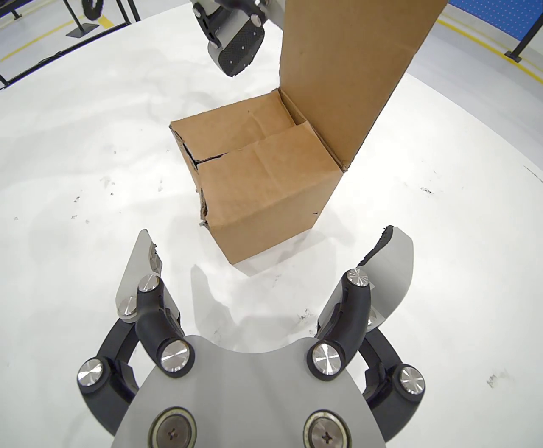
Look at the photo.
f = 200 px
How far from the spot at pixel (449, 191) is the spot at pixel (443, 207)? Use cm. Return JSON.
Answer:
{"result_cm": 2.2}
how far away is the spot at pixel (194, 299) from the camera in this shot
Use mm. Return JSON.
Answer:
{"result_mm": 164}
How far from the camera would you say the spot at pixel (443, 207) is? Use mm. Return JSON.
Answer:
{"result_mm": 183}
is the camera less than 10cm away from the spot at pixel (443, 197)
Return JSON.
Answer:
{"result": false}
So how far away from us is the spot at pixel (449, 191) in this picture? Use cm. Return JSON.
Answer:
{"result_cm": 18.9}
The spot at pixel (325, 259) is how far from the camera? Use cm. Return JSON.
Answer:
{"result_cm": 17.1}
